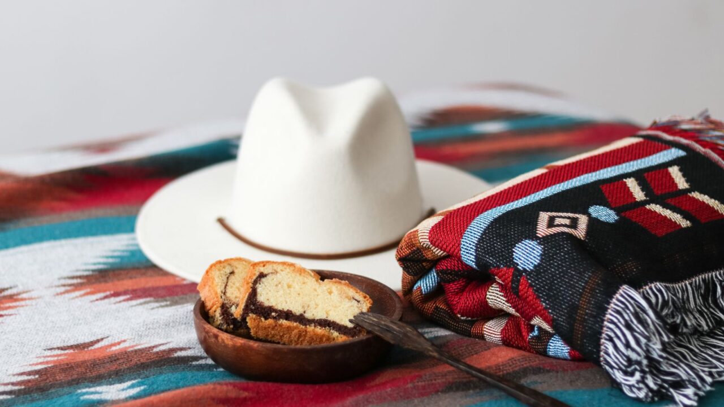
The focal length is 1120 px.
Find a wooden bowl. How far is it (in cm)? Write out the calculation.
Position in the image: (302, 355)
Edges: (212, 360), (400, 316)
Span in pixels = √((400 - 212)² + (360 - 316)²) = 193 px
Actual span ≈ 14.2 cm
Distance = focal length × actual span / span in pixels = 1120 × 14.2 / 193 = 82.4 cm
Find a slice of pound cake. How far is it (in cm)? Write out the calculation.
Position in the image: (299, 305)
Edges: (241, 295), (367, 311)
Span in pixels = √((367 - 241)² + (311 - 295)²) = 127 px
Actual span ≈ 9.7 cm
Distance = focal length × actual span / span in pixels = 1120 × 9.7 / 127 = 85.5 cm
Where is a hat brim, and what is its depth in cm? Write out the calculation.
Position in the image: (208, 241)
Edges: (136, 232), (488, 186)
Span in pixels = √((488 - 136)² + (232 - 186)²) = 355 px
Actual span ≈ 36.5 cm
Distance = focal length × actual span / span in pixels = 1120 × 36.5 / 355 = 115.2 cm
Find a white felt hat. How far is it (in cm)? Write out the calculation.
Position in the image: (306, 188)
Edges: (136, 229), (480, 180)
Span in pixels = √((480 - 136)² + (229 - 180)²) = 347 px
Actual span ≈ 33.6 cm
Distance = focal length × actual span / span in pixels = 1120 × 33.6 / 347 = 108.4 cm
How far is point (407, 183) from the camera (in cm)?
111.1
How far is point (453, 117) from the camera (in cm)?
156.0
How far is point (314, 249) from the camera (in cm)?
107.1
